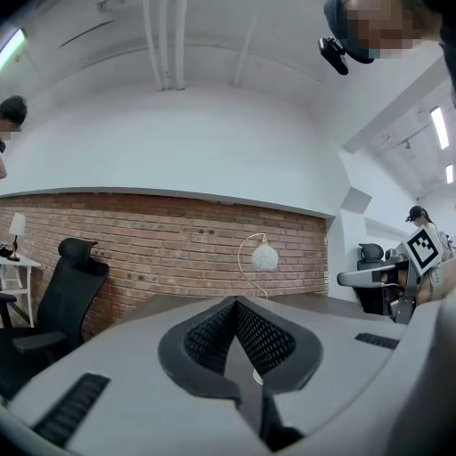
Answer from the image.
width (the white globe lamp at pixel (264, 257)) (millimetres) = 136
